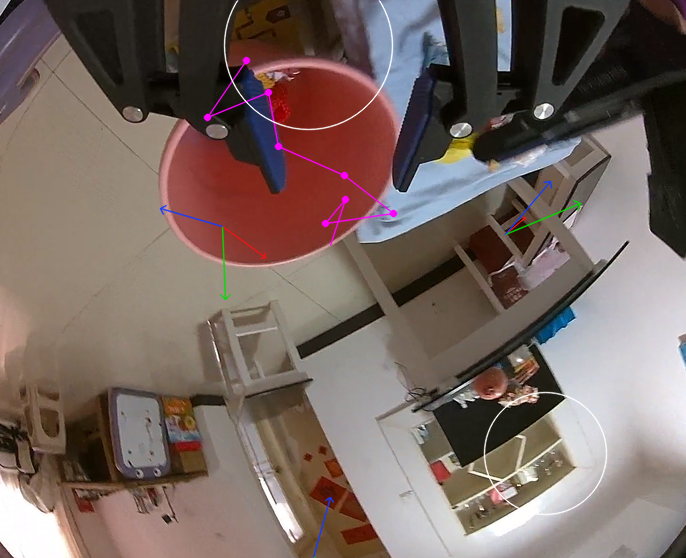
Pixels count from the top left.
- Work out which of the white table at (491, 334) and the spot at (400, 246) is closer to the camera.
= white table at (491, 334)
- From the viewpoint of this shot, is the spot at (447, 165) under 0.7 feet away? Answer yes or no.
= no
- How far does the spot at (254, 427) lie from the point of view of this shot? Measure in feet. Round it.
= 10
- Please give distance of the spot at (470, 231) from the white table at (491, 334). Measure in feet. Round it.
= 4
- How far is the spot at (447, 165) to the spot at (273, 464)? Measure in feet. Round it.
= 11
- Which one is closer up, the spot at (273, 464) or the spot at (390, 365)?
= spot at (390, 365)
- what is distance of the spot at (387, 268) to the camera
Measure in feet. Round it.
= 6
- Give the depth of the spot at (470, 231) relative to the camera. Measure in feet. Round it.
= 6
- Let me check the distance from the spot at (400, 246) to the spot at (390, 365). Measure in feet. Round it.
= 3
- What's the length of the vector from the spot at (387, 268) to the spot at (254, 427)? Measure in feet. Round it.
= 8
